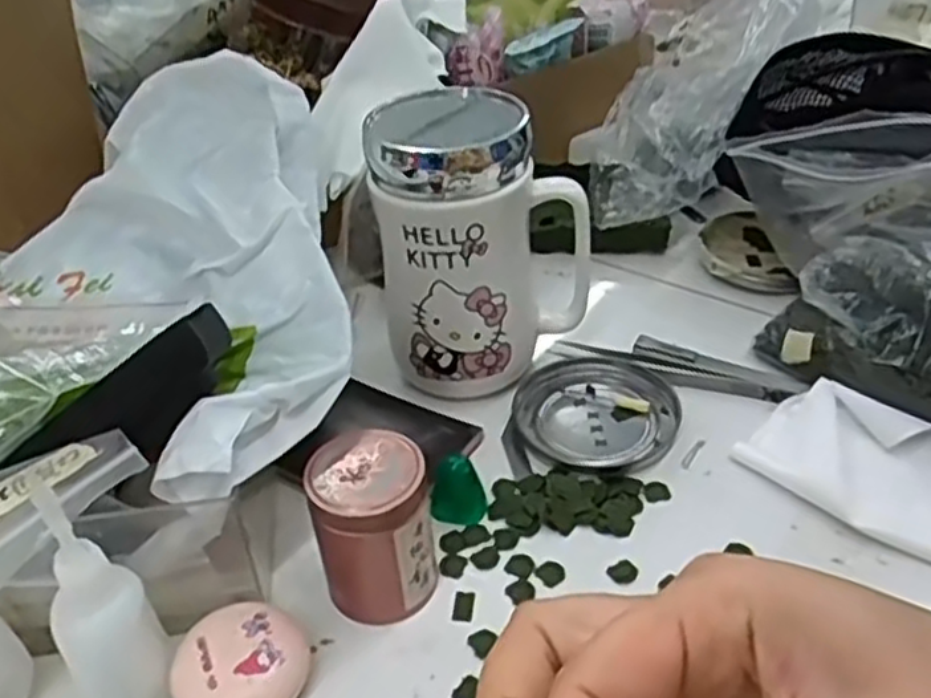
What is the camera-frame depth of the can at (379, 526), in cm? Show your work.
Opposite edges: (357, 430), (386, 624)
Physical size across the line of sight ≈ 7.7 cm
Apparent size = sqrt((386 - 357)^2 + (624 - 430)^2) = 196 px
Focal length ≈ 880 px
Distance = focal length * physical size / apparent size = 880 * 7.7 / 196 = 34.6 cm
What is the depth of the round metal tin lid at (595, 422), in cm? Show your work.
Opposite edges: (510, 408), (681, 421)
Physical size across the line of sight ≈ 8.4 cm
Apparent size = sqrt((681 - 510)^2 + (421 - 408)^2) = 171 px
Distance = focal length * physical size / apparent size = 880 * 8.4 / 171 = 43.2 cm
